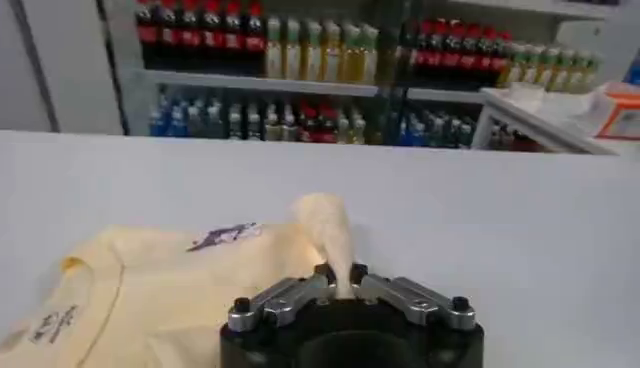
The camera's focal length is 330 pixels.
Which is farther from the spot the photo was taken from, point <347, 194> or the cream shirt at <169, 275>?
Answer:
point <347, 194>
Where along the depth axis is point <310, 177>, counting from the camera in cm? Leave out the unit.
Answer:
46
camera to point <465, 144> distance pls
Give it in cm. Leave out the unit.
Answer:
145
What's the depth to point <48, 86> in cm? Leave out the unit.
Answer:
169
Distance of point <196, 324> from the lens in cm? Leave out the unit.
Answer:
23
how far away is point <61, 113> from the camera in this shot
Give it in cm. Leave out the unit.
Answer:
176
